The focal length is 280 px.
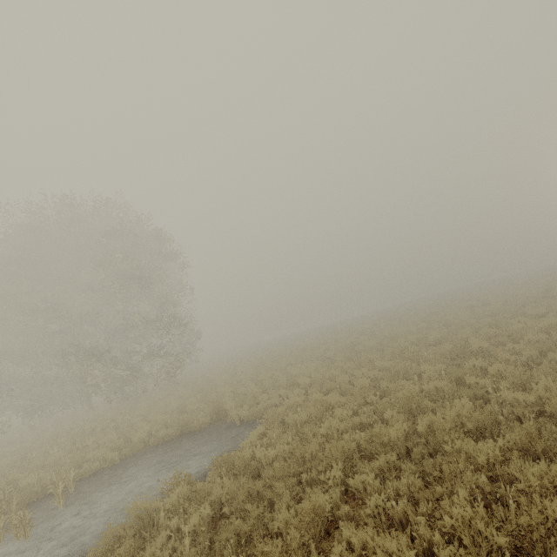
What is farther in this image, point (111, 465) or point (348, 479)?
point (111, 465)

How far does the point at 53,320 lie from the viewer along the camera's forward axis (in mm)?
17703

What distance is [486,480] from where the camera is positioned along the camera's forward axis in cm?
413

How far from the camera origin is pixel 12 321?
19938mm

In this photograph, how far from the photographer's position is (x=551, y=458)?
14.4 ft

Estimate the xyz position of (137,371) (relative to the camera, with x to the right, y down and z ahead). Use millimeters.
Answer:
(-10717, 7067, 21234)

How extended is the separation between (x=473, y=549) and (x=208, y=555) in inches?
157

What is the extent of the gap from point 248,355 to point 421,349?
908 inches

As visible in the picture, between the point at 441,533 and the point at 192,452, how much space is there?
799 centimetres

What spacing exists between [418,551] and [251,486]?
286 cm

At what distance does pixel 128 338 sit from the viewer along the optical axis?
71.9 ft

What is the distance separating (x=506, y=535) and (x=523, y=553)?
0.66 feet

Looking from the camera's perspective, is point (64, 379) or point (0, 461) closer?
point (0, 461)

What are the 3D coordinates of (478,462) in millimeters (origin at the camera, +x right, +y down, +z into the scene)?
(3146, 2899, 4387)

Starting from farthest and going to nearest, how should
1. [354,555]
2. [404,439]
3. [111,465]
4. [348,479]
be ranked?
1. [111,465]
2. [404,439]
3. [348,479]
4. [354,555]

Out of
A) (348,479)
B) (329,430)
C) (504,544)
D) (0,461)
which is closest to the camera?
(504,544)

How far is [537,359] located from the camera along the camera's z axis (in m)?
8.28

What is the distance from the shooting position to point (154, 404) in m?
17.0

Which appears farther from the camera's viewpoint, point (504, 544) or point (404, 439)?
point (404, 439)

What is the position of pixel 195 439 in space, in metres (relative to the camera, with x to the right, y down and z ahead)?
(-3.11, 6.05, 10.44)

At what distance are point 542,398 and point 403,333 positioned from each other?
12.5 meters
